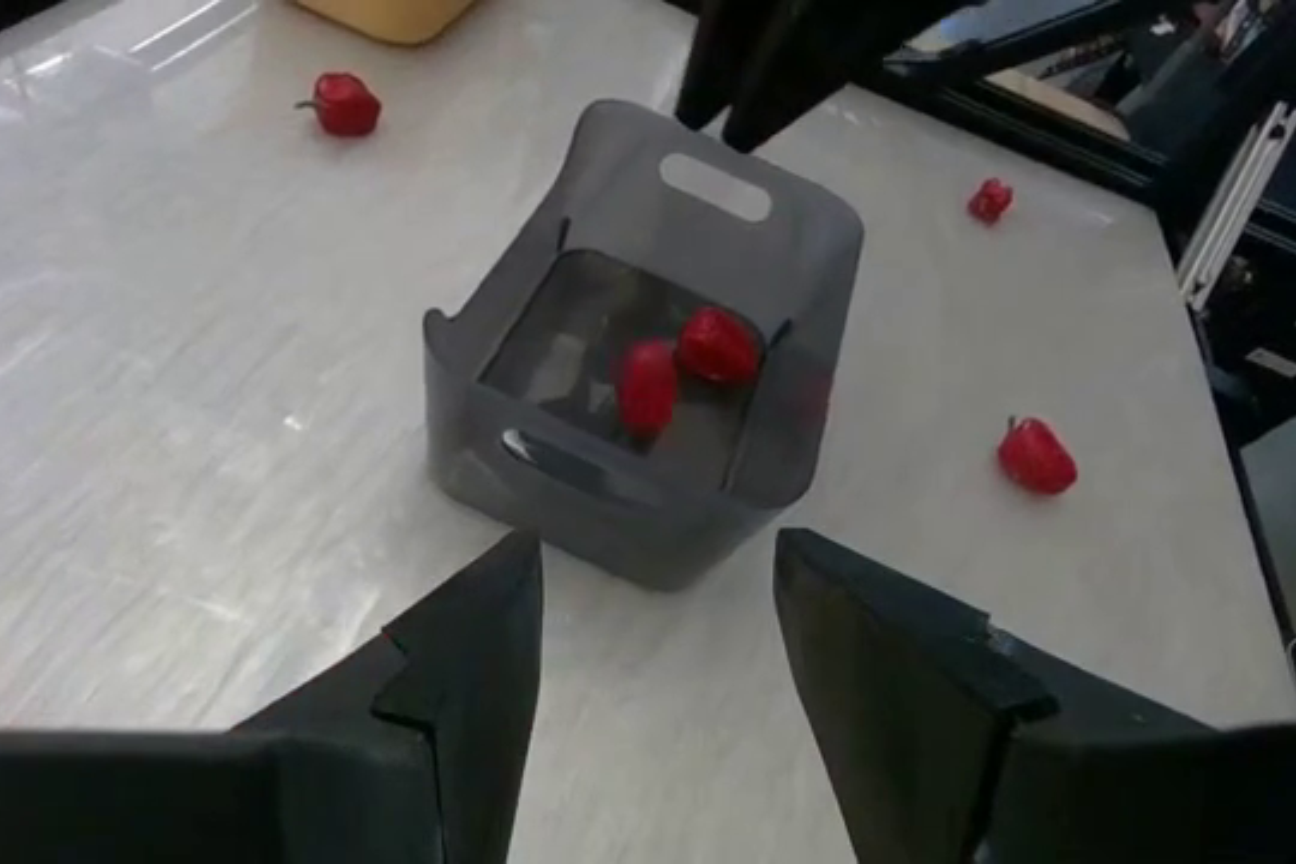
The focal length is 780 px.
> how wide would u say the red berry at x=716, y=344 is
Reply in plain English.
It measures about 4.0 cm.
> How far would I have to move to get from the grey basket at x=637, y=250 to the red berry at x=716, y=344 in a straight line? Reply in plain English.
~7.8 cm
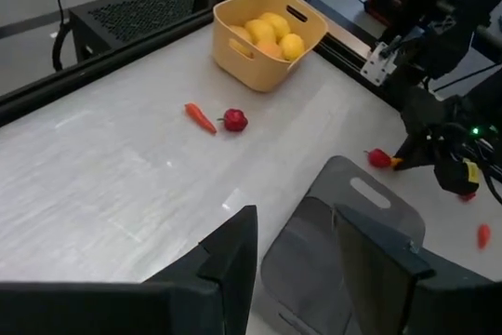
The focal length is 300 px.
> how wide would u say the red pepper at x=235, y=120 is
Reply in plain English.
It measures about 3.4 cm.
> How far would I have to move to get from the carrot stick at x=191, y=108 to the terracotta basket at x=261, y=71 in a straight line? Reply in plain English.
~12.2 cm
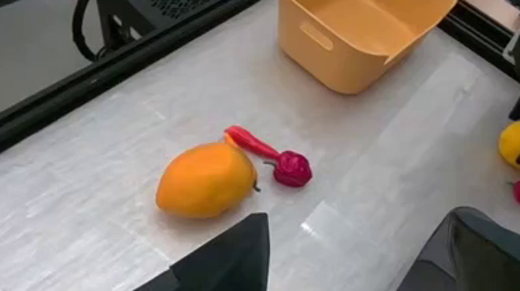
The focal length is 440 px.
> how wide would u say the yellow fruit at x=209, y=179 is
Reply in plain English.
It measures about 5.4 cm.
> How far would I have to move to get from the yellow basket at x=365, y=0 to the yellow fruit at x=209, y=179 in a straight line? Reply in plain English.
~37.9 cm
